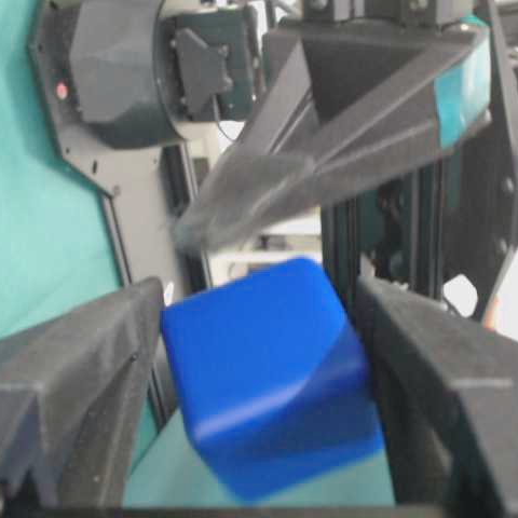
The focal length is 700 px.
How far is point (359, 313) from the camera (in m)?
0.149
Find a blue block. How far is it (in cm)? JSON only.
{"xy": [266, 351], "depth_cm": 14.3}
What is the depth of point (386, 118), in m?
0.195
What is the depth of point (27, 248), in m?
0.516
